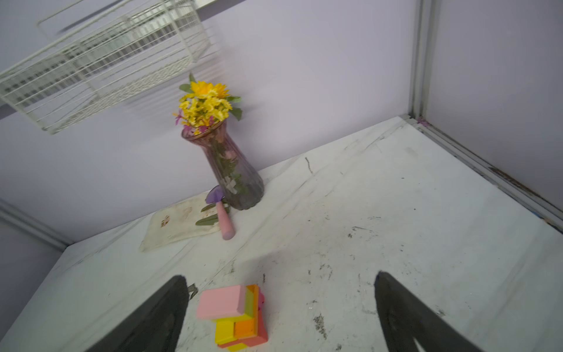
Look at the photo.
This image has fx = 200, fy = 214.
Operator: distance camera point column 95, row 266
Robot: 53.9 cm
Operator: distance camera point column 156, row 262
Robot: 47.6 cm
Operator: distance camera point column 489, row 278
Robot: 26.0 cm
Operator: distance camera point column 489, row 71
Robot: 35.9 cm
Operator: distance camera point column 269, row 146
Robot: 56.7 cm
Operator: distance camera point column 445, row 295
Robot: 26.3 cm
